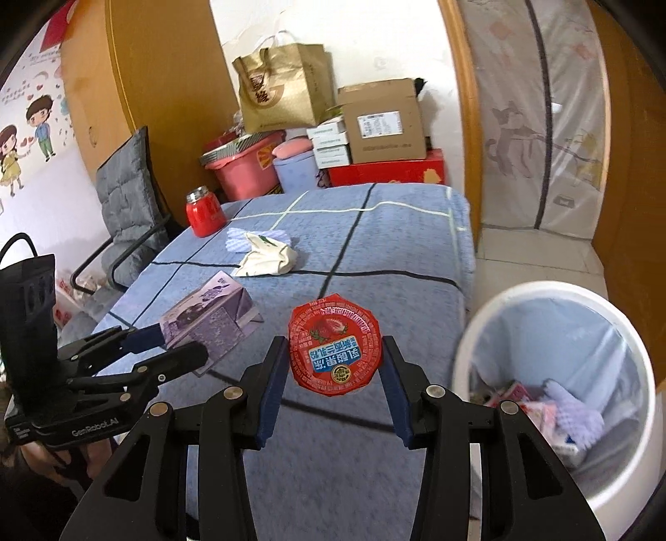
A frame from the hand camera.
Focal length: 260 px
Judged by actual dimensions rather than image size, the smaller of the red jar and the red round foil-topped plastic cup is the red round foil-topped plastic cup.
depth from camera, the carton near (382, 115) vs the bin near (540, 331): farther
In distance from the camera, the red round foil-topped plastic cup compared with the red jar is closer.
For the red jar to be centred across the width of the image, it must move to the right.
